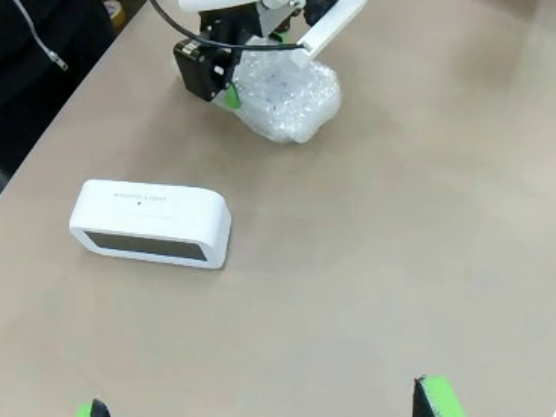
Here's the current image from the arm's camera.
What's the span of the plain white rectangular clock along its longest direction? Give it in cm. 13.8
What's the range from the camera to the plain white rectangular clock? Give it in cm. 44.9
